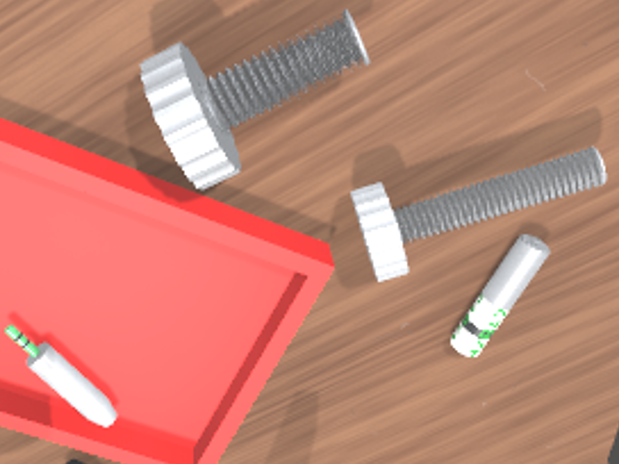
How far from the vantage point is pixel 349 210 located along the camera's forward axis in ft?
0.942

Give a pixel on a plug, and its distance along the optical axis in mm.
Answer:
(67, 380), 291 mm

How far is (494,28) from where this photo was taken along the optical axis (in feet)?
0.868

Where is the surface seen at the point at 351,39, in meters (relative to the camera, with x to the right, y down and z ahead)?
(0.010, -0.049, 0.235)

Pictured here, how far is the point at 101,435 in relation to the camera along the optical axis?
0.306 metres

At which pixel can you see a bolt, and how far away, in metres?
(237, 94), 0.237 metres

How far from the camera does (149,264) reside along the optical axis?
0.284m

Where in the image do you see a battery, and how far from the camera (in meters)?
[499, 294], 0.298 meters

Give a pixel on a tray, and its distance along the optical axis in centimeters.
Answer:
(35, 258), 27.8 centimeters

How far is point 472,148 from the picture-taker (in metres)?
0.282

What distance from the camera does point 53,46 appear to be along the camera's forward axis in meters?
0.249

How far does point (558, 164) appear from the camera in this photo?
27.0cm

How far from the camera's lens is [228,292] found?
0.961 feet
